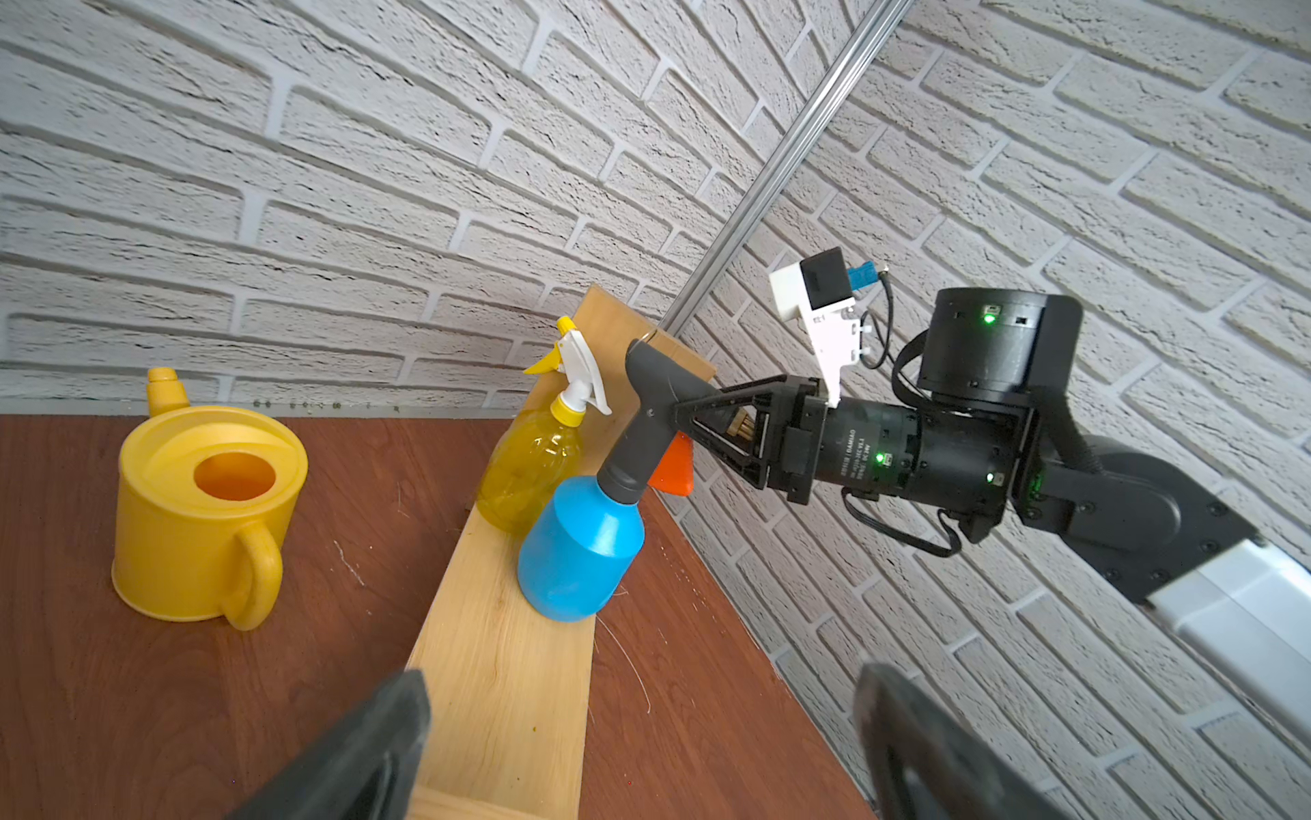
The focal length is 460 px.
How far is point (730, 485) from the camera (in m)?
0.79
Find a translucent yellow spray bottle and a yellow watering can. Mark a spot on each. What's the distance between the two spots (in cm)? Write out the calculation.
Translucent yellow spray bottle: pixel (539, 451), depth ~ 43.6 cm
Yellow watering can: pixel (212, 465), depth ~ 31.1 cm
Gap across the image ~ 19.4 cm
Depth gap = 43.6 - 31.1 = 12.5 cm
Straight-line distance = sqrt(gap across the image**2 + depth gap**2) = sqrt(19.4**2 + 12.5**2) = 23.1 cm
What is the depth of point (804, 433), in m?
0.28
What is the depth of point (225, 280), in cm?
41.9
